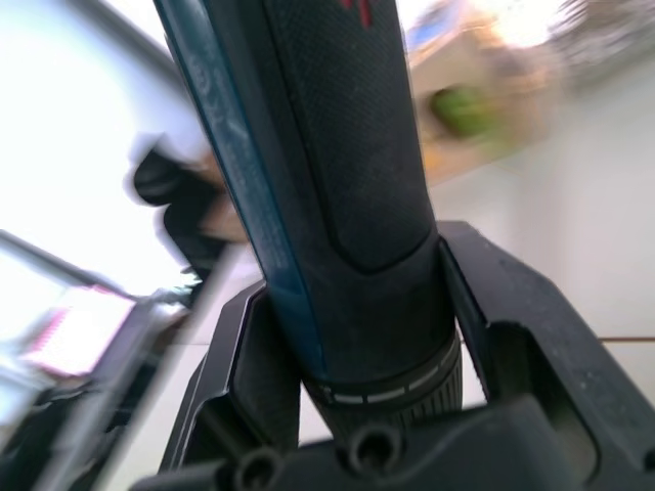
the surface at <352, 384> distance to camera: 7.4 cm
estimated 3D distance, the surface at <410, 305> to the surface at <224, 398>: 3.4 cm
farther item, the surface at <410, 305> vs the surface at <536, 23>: The surface at <536, 23>
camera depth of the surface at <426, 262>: 6.9 cm
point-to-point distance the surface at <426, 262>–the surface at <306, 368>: 3.1 cm
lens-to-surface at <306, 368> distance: 7.7 cm
